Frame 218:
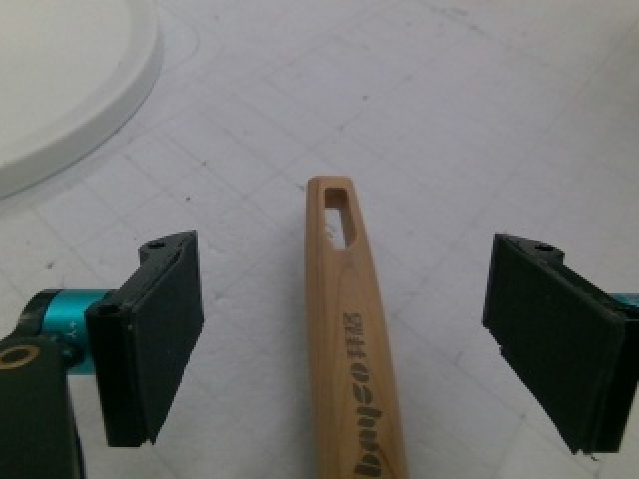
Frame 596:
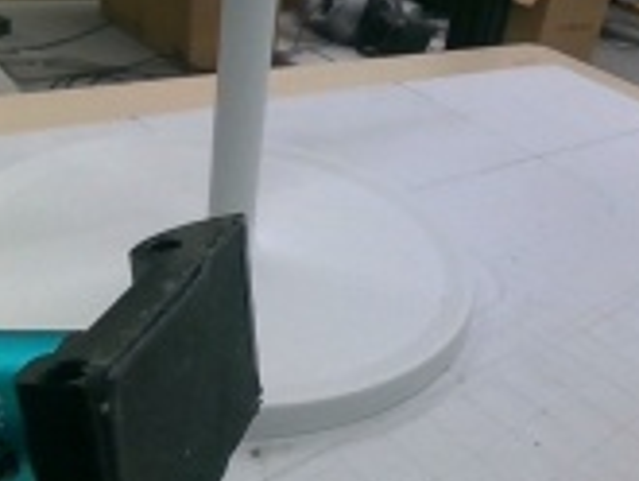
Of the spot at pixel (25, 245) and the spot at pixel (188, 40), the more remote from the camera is the spot at pixel (188, 40).
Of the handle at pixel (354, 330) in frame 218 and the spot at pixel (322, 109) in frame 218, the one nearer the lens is the handle at pixel (354, 330) in frame 218.
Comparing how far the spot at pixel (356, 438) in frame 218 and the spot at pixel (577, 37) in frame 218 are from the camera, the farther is the spot at pixel (577, 37) in frame 218.
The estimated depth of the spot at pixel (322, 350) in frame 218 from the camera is 11.3cm.
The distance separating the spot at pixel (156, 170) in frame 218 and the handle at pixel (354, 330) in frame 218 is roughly 10.2cm.
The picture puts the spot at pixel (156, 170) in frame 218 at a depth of 16.6cm.
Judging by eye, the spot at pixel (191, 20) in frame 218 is 22.8cm from the camera.
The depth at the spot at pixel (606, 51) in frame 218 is 27.5cm.
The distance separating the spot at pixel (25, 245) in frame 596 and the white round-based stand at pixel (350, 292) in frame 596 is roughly 12.2cm.
